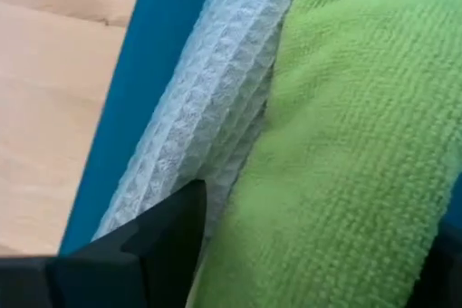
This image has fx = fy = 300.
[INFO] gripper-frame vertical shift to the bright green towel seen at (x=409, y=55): 0.05 metres up.
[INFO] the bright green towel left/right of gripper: Right.
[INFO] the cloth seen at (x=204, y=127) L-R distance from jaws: 0.03 metres to the left.
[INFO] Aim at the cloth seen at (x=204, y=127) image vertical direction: Up.
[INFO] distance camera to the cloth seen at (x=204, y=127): 0.10 metres.
